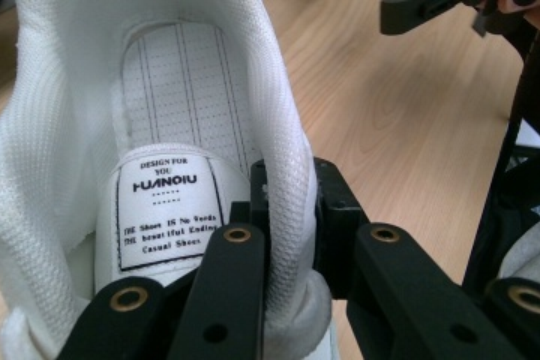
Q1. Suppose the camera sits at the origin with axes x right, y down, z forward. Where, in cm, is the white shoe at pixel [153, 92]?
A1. (-5.3, -4.4, 16.4)

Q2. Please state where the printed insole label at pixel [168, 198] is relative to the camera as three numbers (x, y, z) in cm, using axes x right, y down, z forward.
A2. (-3.4, 0.7, 12.4)

